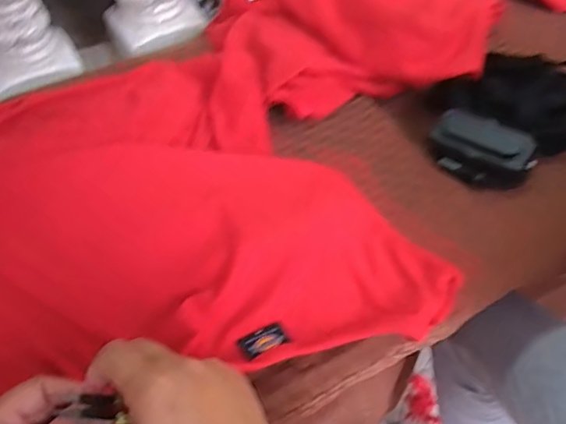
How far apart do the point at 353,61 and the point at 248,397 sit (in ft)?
1.490

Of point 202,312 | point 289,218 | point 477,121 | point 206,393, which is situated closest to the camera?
point 206,393

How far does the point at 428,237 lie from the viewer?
1.589ft

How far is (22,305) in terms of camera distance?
1.556 ft

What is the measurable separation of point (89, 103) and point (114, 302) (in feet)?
0.682

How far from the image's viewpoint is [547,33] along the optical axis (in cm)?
75.4

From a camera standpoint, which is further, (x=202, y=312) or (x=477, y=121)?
(x=477, y=121)

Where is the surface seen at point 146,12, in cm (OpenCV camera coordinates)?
(-20.3, -29.5, 74.5)

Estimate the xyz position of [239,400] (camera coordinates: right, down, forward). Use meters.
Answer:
(-0.023, 0.102, 0.271)

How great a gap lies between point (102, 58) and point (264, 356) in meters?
0.634

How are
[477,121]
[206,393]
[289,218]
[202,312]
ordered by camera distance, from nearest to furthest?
1. [206,393]
2. [202,312]
3. [289,218]
4. [477,121]

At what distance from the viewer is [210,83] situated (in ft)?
1.980

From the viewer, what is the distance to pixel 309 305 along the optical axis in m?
0.441

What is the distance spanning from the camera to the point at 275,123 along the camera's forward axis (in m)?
0.592

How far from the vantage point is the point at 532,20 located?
0.767m

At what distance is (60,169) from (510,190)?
449 mm

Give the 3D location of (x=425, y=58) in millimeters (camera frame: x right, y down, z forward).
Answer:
(168, -181, 593)

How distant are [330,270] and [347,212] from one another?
68 mm

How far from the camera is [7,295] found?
0.460 meters

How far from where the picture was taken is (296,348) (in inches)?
16.00

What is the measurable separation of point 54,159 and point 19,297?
0.137 metres

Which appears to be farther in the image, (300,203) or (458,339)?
(458,339)

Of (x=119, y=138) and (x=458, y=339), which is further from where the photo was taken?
(x=458, y=339)
